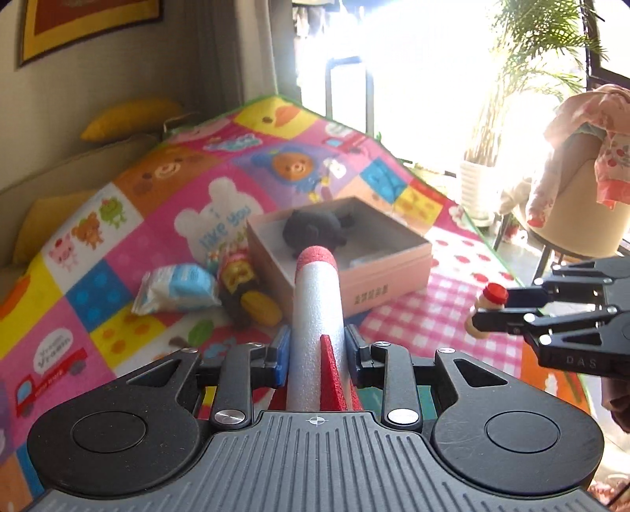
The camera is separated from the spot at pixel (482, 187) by 59 inches.
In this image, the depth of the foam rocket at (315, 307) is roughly 6 inches.
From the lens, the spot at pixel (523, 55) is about 41 inches away.
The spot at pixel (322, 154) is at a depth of 23 inches.
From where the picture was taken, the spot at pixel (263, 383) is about 4 inches away.
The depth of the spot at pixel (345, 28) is 90 inches.
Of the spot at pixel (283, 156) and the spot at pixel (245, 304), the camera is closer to the spot at pixel (245, 304).
